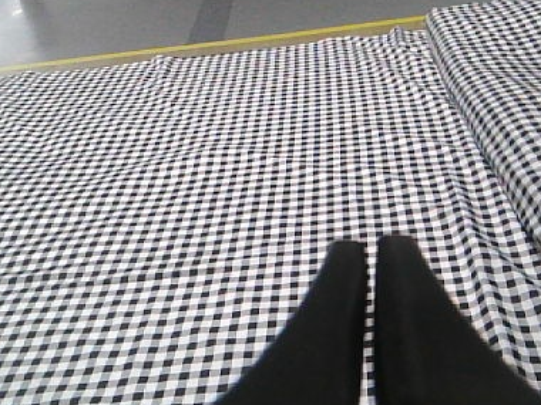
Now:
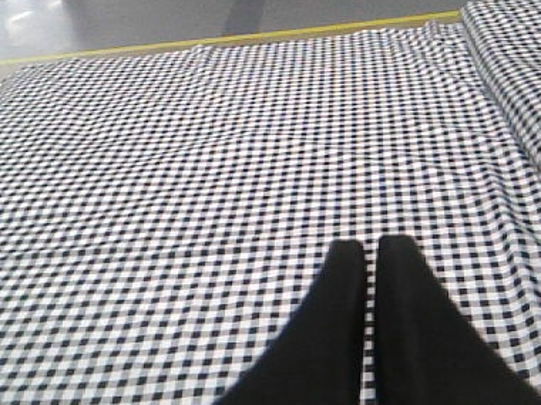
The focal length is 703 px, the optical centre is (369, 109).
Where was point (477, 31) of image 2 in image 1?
[442, 39]
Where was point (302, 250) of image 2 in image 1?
[266, 270]
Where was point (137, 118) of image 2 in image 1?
[92, 134]
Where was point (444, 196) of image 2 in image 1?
[408, 210]
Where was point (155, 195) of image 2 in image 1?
[109, 215]
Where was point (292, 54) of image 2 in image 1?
[255, 64]
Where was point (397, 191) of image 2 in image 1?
[360, 205]
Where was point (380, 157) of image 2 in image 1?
[343, 169]
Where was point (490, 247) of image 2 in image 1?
[453, 261]
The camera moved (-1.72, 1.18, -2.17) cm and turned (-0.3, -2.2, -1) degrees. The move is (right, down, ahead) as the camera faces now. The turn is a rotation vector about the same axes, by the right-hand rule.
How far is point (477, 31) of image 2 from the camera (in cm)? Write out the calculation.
Same point in image 1: (442, 39)
Lens distortion: small
Corrected for the turn = (442, 39) rotated by (0.3, 2.2, 1) degrees = (471, 36)
Shift in x = 471 − 477 = -6 px, too small to triangulate
Depth by eye ≈ 132.5 cm
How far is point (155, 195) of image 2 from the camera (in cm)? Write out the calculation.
Same point in image 1: (109, 215)
Lens distortion: small
Corrected for the turn = (109, 215) rotated by (0.3, 2.2, 1) degrees = (138, 206)
Shift in x = 138 − 155 = -17 px
Pixels from centre = 138 − 369 = -231 px
Depth = (focal length × move right − pixels from centre × move ahead) ÷ shift = (703 × (-1.72) − (-231) × (-2.17)) ÷ (-17) = (-1209.16 − 501.27) ÷ (-17) = -1710.43 ÷ (-17) = 100.6 cm
